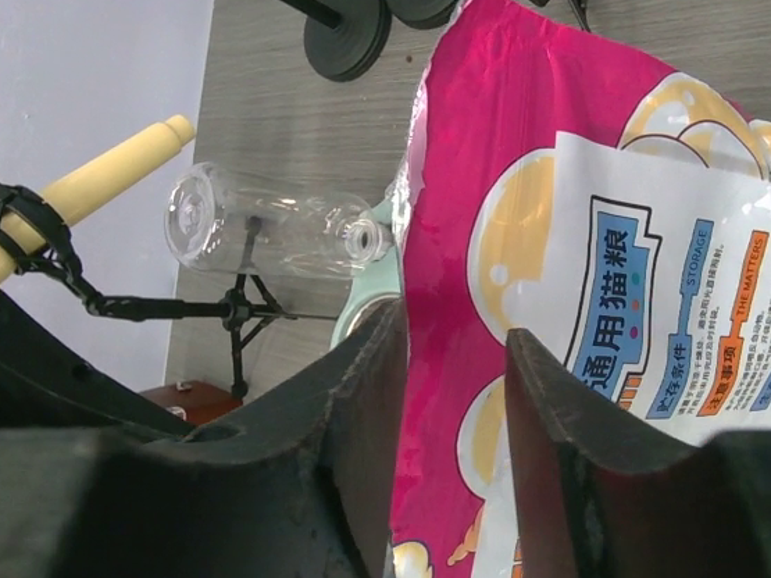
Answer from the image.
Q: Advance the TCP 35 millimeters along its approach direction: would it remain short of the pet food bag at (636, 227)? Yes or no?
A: yes
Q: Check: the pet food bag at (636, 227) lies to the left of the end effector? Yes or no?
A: no
